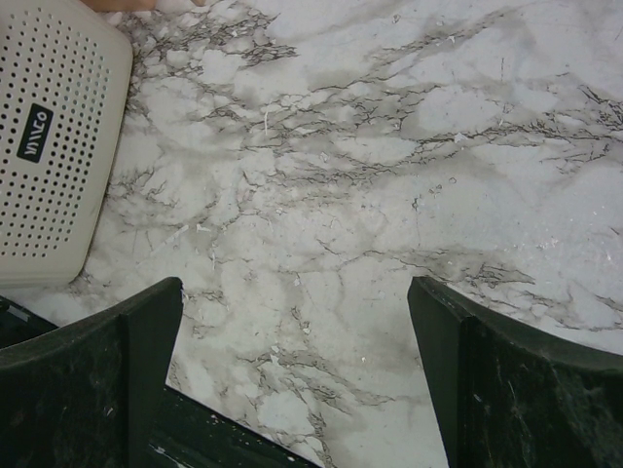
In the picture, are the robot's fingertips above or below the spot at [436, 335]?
above

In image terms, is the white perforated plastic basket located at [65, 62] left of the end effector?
yep

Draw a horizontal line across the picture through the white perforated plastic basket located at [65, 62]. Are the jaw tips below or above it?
below

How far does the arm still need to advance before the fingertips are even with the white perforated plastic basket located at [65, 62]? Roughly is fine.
approximately 32 centimetres

